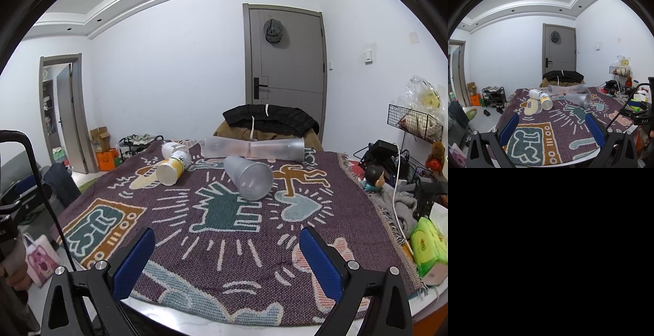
Query: distance camera the patterned purple cloth at (x=551, y=124)
Result: The patterned purple cloth at (x=551, y=124) sits about 0.319 metres away.
Query: How far away from the viewer does the white cup at (x=534, y=94) sit?
Result: 0.541 metres or so.
Query: Let me know the depth of the shoe rack at (x=493, y=95).
Result: Close to 1.606 metres.
Query: Camera distance of the point at (x=536, y=110)?
Result: 0.421 metres from the camera.
Query: Between the frosted grey cup at (x=578, y=99) and the point at (x=539, y=114), what's the distance?
Result: Around 0.238 metres, point to point.
Query: Camera-to-point at (x=527, y=152) range?
Result: It's about 0.181 metres away.
Query: Estimate depth: the yellow-and-white paper cup at (x=546, y=101).
Result: 0.415 metres.
